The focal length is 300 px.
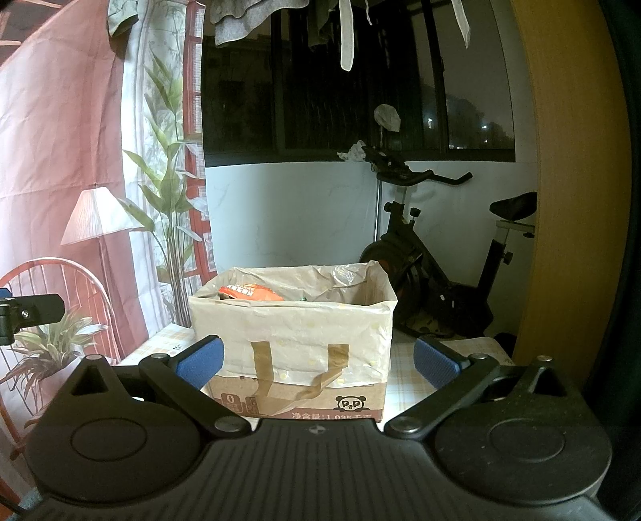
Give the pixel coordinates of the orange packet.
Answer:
(250,293)

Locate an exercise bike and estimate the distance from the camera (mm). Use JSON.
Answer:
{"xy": [433, 265], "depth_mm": 1343}

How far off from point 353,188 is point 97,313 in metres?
1.51

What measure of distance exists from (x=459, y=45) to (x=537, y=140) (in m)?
1.14

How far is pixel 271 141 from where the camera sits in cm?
153.4

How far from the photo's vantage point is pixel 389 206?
1497 millimetres

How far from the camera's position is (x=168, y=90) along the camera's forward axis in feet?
2.43

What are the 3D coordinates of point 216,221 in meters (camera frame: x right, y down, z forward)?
(-0.471, -0.209, 1.313)

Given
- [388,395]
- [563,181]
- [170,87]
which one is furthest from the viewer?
[170,87]

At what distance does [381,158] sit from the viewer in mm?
1425

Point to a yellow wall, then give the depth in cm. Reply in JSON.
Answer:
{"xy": [561, 200], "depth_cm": 57.2}

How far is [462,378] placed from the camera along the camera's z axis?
0.239 feet

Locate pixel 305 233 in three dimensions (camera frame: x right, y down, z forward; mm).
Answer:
(-68, -182, 1622)

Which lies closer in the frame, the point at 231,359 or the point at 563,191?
the point at 231,359

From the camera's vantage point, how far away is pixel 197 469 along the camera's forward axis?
4.1 centimetres

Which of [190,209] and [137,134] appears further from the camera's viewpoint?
[190,209]

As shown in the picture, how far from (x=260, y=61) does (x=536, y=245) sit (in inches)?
63.54

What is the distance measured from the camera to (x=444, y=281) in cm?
126.0

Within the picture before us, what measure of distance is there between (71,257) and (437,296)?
1.41 meters

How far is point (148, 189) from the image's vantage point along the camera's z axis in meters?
0.73
